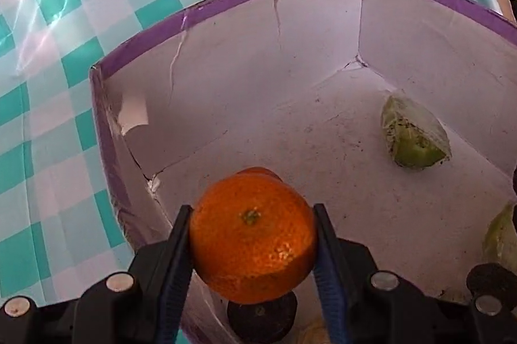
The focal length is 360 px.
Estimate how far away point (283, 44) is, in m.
0.291
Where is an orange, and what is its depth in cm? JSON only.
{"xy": [251, 226], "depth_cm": 9.3}
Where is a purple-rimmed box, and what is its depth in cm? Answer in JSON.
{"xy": [279, 73], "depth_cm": 30.4}
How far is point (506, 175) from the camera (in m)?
0.242
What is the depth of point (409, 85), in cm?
30.3
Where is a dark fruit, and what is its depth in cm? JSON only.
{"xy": [267, 322], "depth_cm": 17.5}
